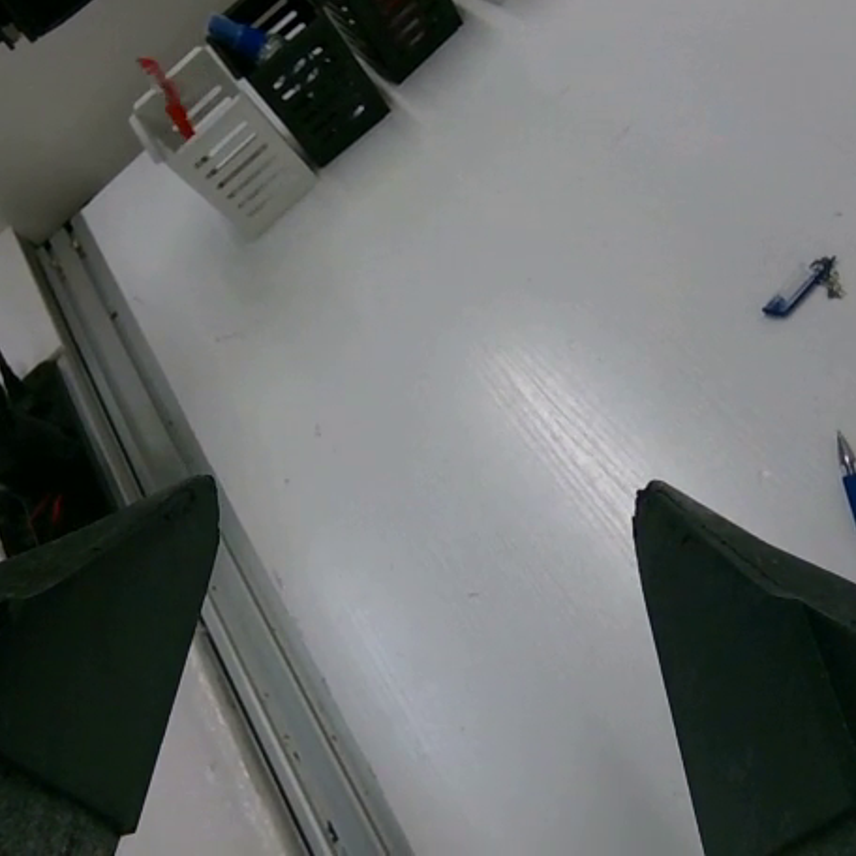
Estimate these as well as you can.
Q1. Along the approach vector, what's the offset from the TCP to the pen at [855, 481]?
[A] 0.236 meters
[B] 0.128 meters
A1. B

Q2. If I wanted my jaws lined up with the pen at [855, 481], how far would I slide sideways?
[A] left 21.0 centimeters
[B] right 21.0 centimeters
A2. B

